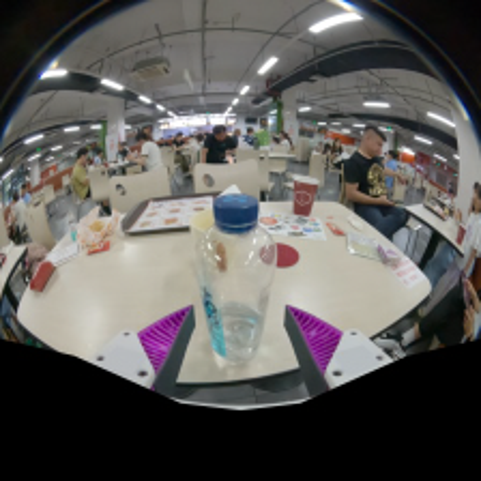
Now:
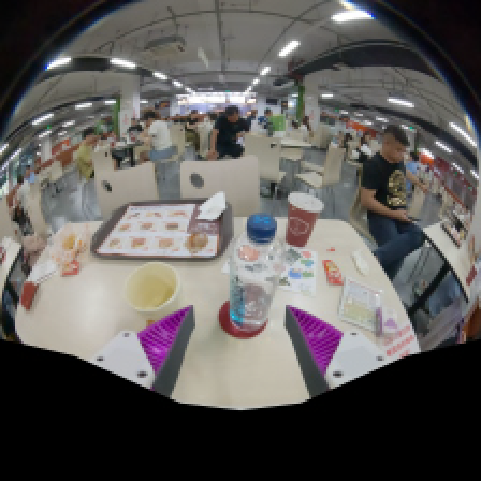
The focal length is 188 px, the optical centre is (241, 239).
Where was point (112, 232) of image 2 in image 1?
[141, 218]
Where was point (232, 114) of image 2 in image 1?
[220, 133]
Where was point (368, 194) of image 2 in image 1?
[351, 188]
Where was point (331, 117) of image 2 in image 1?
[310, 129]
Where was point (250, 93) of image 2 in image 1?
[229, 114]
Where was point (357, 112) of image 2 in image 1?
[334, 122]
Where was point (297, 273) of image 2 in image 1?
[309, 229]
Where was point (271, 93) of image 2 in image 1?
[250, 112]
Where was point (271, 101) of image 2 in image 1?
[250, 121]
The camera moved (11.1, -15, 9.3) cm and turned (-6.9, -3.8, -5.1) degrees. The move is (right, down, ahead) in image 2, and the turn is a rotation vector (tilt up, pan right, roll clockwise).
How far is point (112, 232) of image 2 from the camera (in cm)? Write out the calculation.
Same point in image 1: (141, 218)
Lens distortion: too large to triangulate
Depth by eye: about 49.2 cm
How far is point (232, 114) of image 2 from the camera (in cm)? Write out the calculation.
Same point in image 1: (220, 133)
Lens distortion: too large to triangulate
Depth by eye: about 204.6 cm
